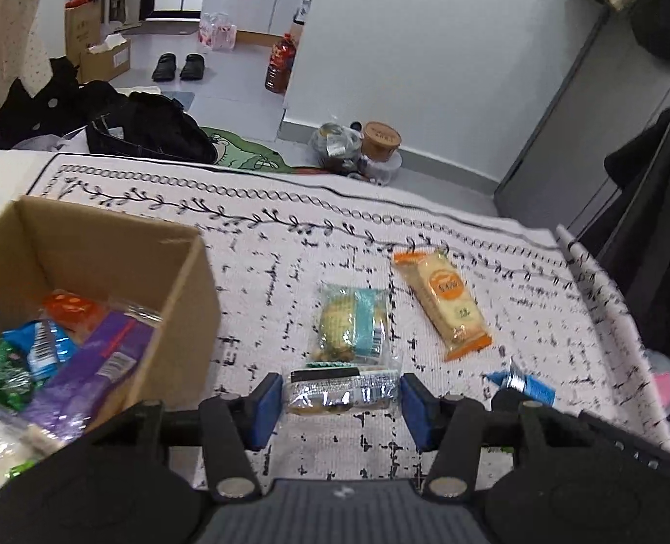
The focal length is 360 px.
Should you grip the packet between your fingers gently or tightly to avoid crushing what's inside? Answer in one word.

Gently

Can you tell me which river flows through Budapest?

The Danube

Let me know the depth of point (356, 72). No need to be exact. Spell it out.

one thousand seventy millimetres

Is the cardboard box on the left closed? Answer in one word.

No

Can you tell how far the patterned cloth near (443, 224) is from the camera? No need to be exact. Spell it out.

three hundred sixty millimetres

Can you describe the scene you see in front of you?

I'm holding a small clear-wrapped packet over a table covered with a white cloth with black patterns. A few other wrapped snacks lie on the table, and an open cardboard box with more colourful packets is on the left. Behind the table I can see a pale floor with a pair of dark shoes and a bottle.

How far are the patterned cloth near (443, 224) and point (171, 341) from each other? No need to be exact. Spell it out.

two hundred ninety-four millimetres

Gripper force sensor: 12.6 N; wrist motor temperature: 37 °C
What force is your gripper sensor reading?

12.6 N

